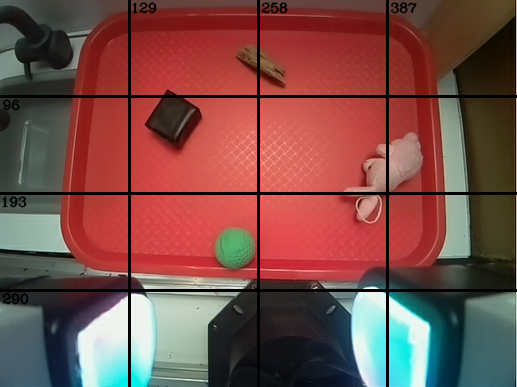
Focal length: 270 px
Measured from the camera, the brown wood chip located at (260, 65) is 0.301 m away.
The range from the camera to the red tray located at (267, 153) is 0.301 m.
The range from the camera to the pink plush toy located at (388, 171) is 0.274 m.
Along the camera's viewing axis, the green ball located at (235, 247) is 0.262 m out.
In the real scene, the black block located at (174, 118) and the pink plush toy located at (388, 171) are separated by 0.233 m, point to point.
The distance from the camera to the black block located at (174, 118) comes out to 0.283 m.
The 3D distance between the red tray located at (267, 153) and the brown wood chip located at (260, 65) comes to 0.102 m.
